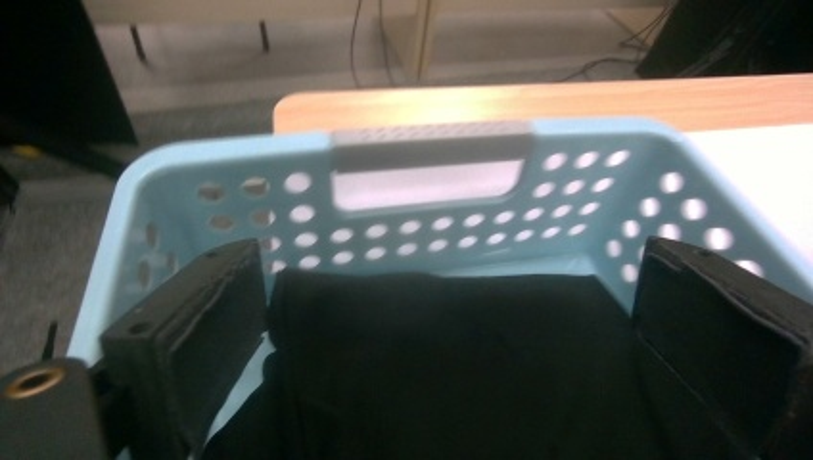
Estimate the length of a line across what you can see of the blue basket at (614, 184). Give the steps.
True size ≈ 21.1 cm
Opposite edges: (96, 255), (743, 200)
Size in the image = √((743 - 96)² + (255 - 200)²) = 649 px
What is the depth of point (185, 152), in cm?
13.8
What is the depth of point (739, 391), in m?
0.065
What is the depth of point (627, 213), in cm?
19.8
